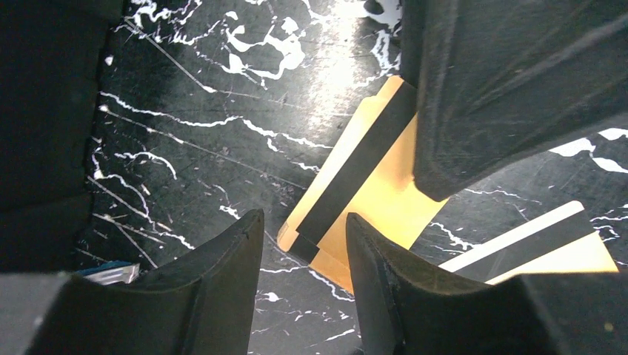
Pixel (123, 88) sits 17.9 cm from the camera.
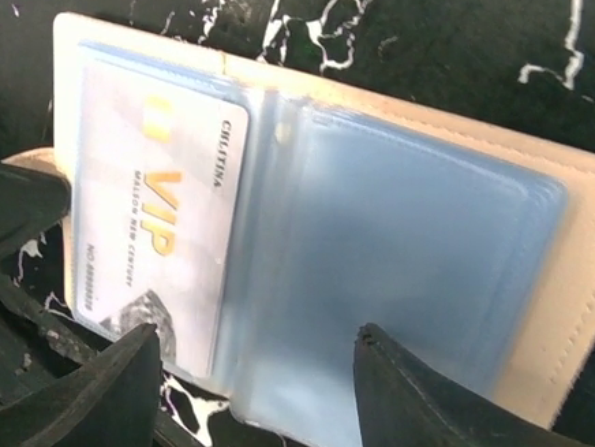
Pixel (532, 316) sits 13.6 cm from the camera.
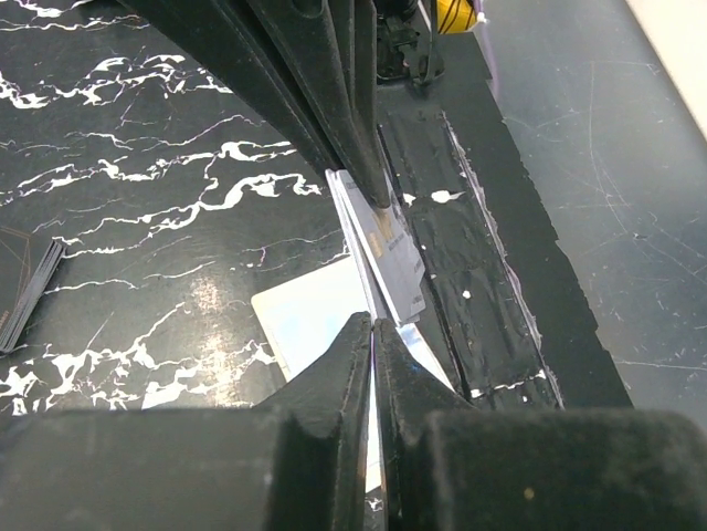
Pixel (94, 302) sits 36.4 cm from the camera.
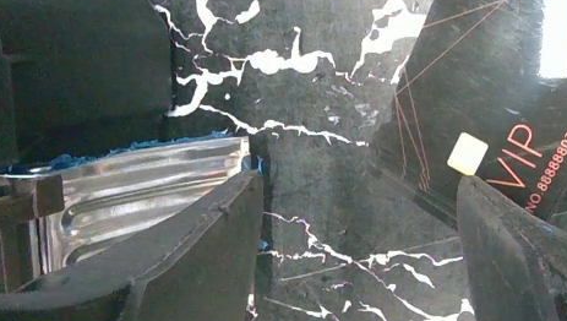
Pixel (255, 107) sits 20.4 cm from the camera.
